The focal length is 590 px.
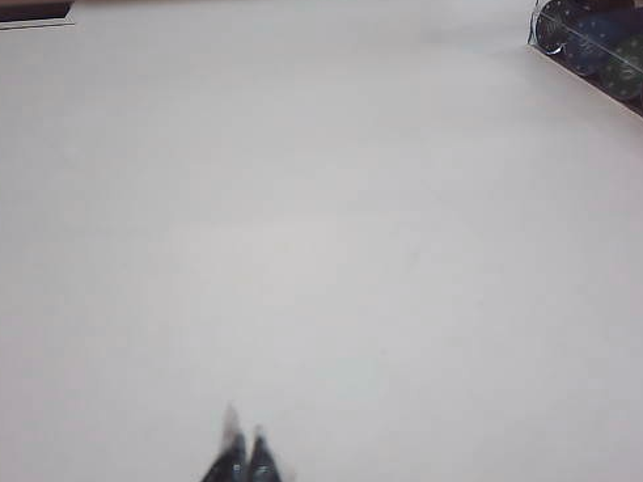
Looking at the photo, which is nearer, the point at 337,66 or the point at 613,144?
the point at 613,144

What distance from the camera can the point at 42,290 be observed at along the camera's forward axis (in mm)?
288

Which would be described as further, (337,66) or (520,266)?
(337,66)

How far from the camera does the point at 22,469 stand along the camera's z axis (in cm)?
21.8

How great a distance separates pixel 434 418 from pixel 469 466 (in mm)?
22

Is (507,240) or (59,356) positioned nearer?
(59,356)

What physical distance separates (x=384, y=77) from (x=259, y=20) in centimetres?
16.9

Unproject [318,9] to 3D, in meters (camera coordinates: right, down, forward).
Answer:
(-0.003, -0.225, 0.573)

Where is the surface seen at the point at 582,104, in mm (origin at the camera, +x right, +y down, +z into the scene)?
(181, -95, 420)

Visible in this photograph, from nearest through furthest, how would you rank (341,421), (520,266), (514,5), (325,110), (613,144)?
(341,421)
(520,266)
(613,144)
(325,110)
(514,5)

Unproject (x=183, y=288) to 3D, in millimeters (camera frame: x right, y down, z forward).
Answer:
(-67, 23, 288)

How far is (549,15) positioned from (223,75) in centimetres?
26.0

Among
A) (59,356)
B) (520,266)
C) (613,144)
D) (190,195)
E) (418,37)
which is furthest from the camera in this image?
(418,37)

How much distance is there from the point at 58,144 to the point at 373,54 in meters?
0.257

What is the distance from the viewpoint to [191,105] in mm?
431

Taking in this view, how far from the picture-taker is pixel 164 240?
12.41 inches

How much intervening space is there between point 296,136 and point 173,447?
0.227 metres

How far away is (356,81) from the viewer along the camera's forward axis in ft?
1.488

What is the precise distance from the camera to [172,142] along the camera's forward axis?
392 millimetres

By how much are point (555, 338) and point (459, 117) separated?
0.195 m

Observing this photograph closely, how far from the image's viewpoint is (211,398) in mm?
240

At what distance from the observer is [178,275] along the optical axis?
294mm

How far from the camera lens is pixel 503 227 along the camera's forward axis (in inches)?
12.55
